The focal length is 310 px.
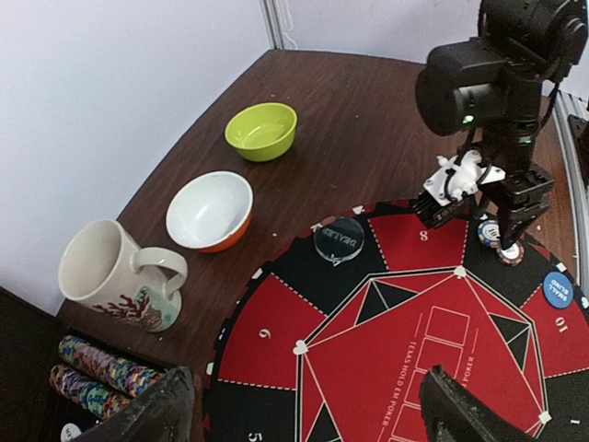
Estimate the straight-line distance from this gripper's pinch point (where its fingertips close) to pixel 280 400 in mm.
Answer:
230

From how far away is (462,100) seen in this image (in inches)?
7.48

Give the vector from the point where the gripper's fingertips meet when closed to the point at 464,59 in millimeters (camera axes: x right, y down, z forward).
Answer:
(114, -174, 85)

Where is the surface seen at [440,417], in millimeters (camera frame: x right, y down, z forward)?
(41, 56, 75)

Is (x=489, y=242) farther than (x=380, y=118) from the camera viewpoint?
No

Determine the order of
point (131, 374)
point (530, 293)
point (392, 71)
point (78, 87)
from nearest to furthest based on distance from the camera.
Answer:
point (131, 374)
point (530, 293)
point (78, 87)
point (392, 71)

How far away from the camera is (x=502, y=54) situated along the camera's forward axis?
18.1cm

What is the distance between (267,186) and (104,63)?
331mm

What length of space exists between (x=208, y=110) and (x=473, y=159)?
0.527 m

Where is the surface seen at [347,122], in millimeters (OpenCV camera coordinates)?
(75, -183, 506)

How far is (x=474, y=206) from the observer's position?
0.344m

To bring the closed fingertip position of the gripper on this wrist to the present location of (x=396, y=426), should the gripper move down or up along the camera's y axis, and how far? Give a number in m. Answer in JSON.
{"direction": "down", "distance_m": 0.141}

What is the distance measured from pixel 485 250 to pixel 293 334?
25.4 cm

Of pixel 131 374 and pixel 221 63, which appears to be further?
pixel 221 63

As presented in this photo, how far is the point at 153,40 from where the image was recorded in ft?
1.400

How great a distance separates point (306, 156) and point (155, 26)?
361mm

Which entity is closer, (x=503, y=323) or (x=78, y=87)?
(x=503, y=323)

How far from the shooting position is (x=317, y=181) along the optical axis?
0.440 m

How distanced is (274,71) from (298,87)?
10.7 centimetres

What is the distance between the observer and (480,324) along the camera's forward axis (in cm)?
29.4

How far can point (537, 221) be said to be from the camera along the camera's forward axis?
35.0 centimetres

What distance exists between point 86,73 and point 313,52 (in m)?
0.525

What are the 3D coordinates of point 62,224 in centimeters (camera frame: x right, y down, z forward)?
(-37.2, -0.9, 37.8)

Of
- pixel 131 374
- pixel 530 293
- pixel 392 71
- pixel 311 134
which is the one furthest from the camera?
pixel 392 71

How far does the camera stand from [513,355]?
10.49 inches

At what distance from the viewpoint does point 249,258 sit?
0.388 metres

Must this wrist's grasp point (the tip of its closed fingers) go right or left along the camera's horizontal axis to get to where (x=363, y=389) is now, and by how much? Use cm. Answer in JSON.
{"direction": "right", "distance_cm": 5.9}
